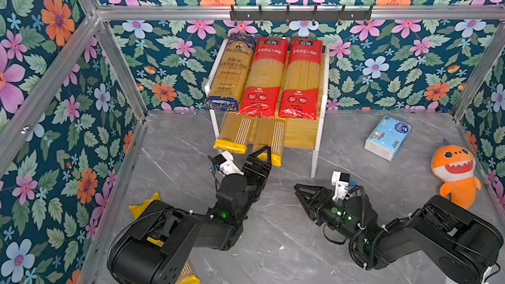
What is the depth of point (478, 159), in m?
1.15
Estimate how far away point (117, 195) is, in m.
1.07
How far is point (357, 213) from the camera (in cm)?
71.2
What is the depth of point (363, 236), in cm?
73.3
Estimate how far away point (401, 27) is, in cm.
100.7
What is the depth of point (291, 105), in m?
0.75
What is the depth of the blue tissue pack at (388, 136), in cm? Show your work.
True span ≈ 10.3 cm
Edge pixels: (374, 128), (402, 145)
Span in pixels = √((402 − 374)² + (145 − 128)²) = 33 px
Focal length ≈ 330 px
Distance = focal length × true span / span in pixels = 330 × 10.3 / 33 = 103.0 cm
